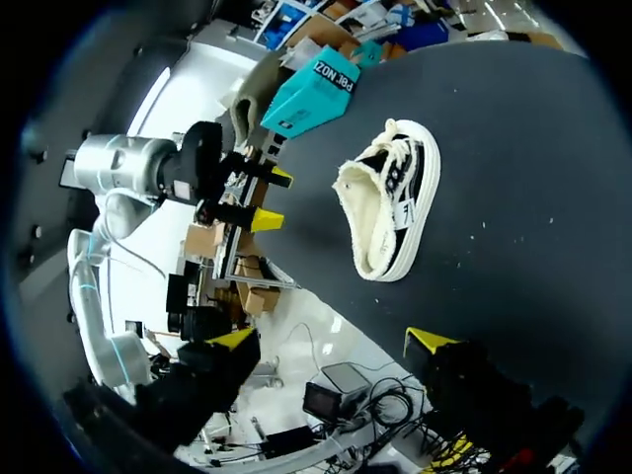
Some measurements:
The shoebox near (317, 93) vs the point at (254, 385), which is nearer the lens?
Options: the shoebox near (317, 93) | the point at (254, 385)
the shoebox near (317, 93)
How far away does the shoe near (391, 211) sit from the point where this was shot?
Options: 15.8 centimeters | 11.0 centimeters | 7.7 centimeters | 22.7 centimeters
22.7 centimeters
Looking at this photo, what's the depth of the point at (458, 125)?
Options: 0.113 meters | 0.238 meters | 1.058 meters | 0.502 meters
0.238 meters
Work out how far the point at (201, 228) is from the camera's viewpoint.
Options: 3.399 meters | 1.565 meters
1.565 meters
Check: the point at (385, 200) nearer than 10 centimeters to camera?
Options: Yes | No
No
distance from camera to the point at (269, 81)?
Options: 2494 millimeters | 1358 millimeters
1358 millimeters
